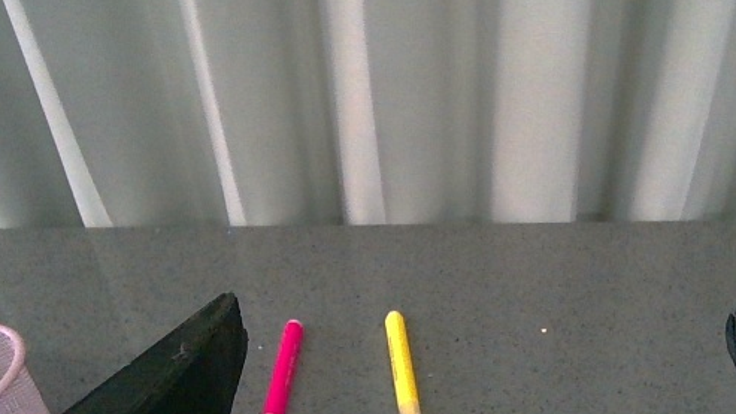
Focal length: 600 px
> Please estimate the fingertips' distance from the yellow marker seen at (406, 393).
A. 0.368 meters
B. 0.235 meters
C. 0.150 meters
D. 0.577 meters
A.
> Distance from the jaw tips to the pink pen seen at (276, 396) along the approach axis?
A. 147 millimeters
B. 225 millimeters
B.
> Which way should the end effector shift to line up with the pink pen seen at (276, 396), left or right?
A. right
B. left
B.
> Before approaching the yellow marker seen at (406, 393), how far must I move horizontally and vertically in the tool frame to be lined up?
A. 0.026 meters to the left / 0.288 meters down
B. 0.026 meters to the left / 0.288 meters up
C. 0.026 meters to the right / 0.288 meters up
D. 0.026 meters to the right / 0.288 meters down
A.
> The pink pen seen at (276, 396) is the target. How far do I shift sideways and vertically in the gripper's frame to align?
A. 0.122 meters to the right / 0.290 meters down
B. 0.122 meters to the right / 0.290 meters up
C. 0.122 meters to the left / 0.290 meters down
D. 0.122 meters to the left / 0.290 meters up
C.
